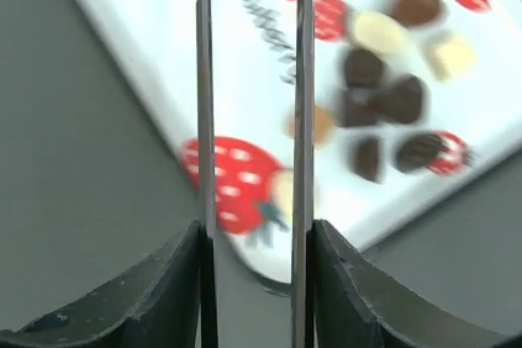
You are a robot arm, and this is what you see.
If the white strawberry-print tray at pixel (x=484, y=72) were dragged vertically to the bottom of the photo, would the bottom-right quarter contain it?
yes
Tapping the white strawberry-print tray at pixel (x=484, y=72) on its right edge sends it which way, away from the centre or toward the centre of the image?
toward the centre
